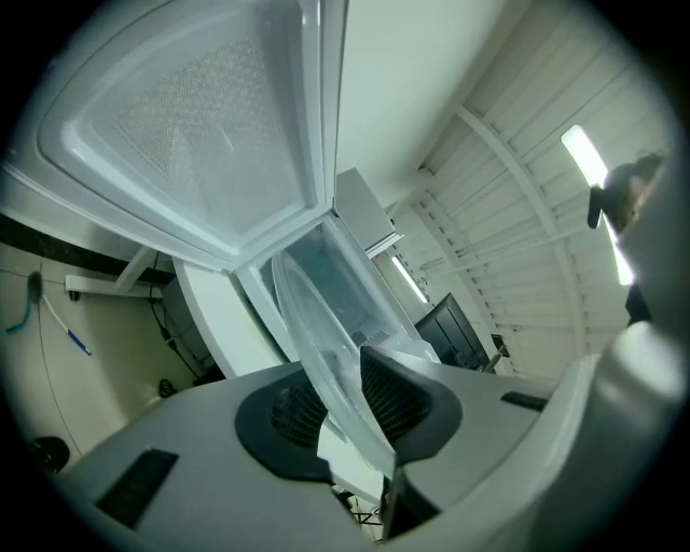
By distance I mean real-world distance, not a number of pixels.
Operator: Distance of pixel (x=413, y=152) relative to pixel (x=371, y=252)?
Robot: Close to 50.4in.
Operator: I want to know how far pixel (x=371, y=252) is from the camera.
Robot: That's 38.2in.
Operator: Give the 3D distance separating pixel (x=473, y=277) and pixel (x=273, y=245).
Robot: ~118.6in
